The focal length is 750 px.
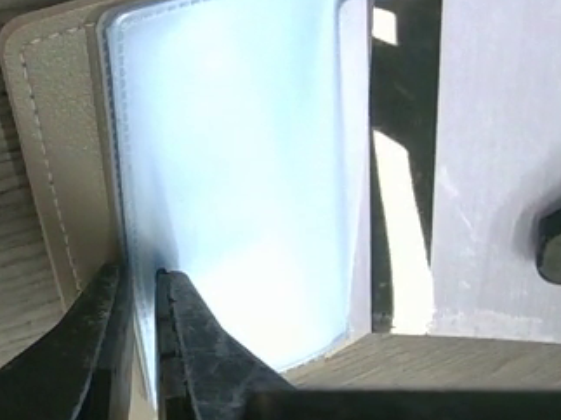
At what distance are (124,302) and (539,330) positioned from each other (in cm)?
9.5

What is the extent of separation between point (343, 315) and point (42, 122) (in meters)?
0.089

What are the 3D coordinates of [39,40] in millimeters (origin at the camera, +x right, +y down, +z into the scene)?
(-39, -27, 115)

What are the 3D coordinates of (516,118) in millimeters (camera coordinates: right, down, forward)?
(43, -17, 150)

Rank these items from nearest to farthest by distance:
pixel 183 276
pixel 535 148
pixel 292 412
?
pixel 292 412 < pixel 183 276 < pixel 535 148

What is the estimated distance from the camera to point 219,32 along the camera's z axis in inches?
5.09

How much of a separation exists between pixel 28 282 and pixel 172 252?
0.094ft

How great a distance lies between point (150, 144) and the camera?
5.22 inches

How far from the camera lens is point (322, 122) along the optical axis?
0.149 meters

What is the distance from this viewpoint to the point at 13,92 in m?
0.117

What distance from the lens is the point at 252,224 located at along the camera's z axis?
15.3 centimetres

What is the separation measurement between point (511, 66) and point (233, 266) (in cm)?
6.5

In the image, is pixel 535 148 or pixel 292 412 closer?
pixel 292 412

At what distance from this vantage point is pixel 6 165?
12.4 centimetres

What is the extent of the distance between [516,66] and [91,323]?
90 mm

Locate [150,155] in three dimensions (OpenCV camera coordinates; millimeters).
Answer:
(-24, -10, 134)

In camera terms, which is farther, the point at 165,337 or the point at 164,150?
the point at 164,150

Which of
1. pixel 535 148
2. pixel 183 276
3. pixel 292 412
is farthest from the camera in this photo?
pixel 535 148

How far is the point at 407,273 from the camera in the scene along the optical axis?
17.3 centimetres

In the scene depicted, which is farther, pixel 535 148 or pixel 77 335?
pixel 535 148

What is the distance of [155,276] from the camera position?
0.133 m

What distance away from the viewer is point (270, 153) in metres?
0.147

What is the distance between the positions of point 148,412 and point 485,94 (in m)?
0.102
